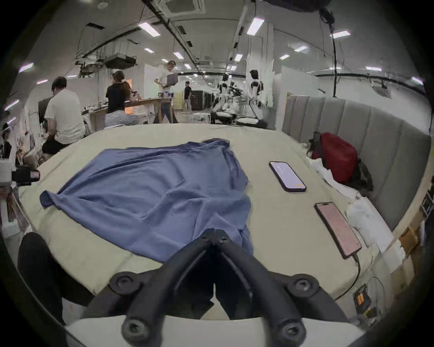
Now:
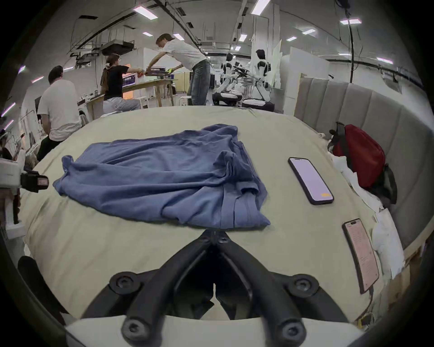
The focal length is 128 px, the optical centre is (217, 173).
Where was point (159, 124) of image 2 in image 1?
[164, 137]
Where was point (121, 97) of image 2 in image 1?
[123, 111]
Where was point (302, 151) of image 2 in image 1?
[282, 157]
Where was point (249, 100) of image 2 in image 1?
[243, 118]
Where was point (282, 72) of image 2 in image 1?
[274, 90]
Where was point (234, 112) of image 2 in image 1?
[227, 129]
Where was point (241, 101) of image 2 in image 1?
[235, 119]
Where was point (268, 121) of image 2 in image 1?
[256, 136]
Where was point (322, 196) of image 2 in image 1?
[295, 185]
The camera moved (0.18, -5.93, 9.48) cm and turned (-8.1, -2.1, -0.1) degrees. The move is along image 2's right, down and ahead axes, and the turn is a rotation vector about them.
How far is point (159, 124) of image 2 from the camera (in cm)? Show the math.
In image 1: (164, 137)
Lens distortion: too large to triangulate
Depth: about 52.2 cm
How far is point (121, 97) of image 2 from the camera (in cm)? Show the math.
In image 1: (123, 111)
Lens distortion: too large to triangulate
Depth: about 118.4 cm
